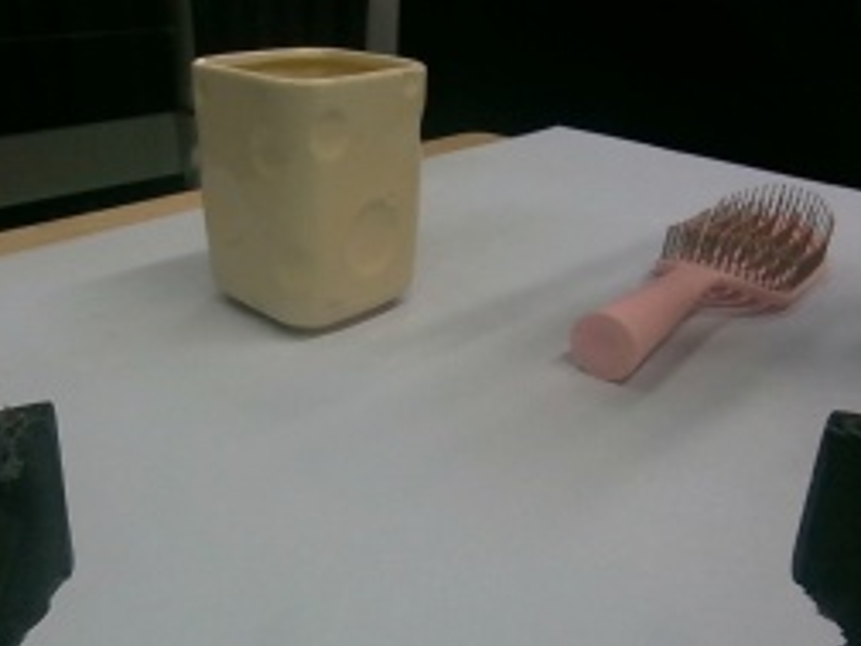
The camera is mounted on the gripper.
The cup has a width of 3.8 in.
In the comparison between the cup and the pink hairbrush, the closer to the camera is the cup.
